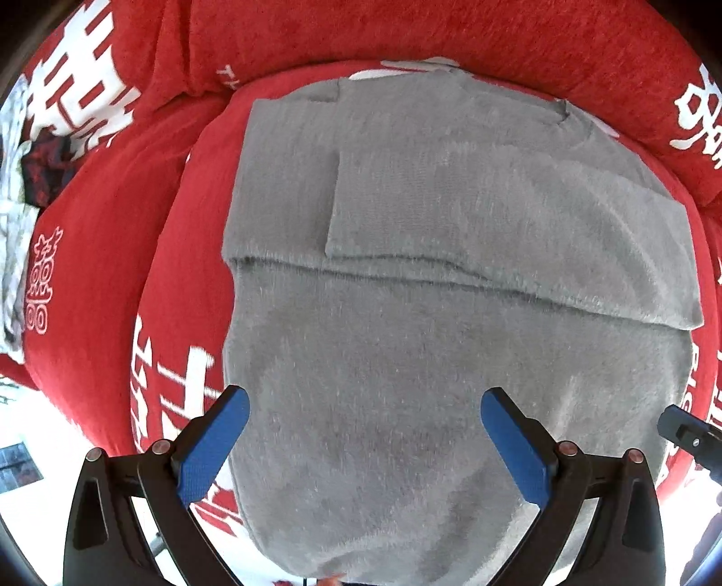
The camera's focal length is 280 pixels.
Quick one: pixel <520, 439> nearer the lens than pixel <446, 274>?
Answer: Yes
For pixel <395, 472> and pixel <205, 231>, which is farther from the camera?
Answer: Pixel <205, 231>
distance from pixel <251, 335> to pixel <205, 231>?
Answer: 10.9 cm
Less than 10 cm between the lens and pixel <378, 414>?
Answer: No
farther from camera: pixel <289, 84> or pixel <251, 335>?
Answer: Pixel <289, 84>
